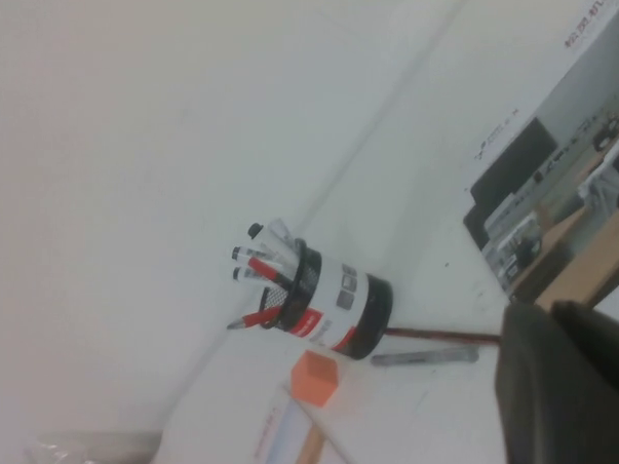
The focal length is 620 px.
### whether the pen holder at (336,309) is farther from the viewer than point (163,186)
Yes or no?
no

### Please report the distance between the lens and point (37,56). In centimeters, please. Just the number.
81

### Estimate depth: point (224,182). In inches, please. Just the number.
37

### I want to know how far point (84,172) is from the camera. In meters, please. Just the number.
0.91

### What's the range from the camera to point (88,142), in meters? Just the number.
0.88

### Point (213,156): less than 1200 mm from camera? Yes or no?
yes

